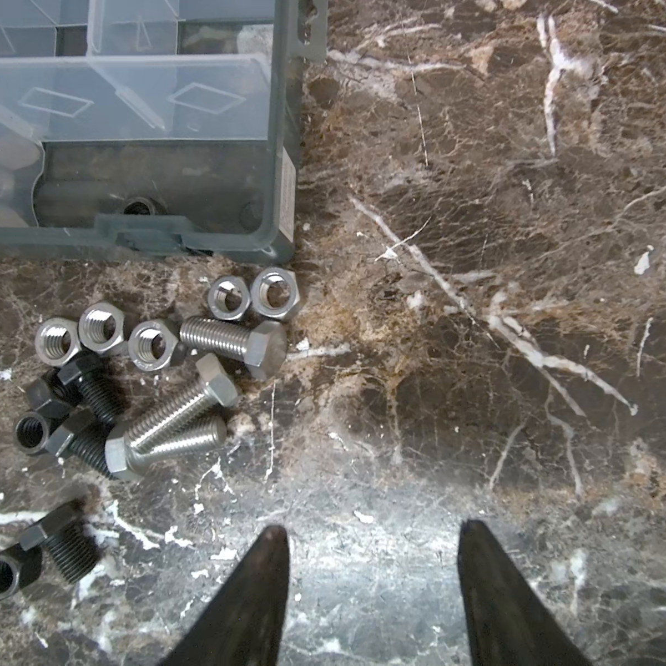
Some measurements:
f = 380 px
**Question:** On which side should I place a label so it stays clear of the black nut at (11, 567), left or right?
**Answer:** right

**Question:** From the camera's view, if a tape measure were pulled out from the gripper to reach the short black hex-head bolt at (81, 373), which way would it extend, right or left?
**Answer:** left

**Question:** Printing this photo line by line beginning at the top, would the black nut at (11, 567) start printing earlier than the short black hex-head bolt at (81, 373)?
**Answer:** no

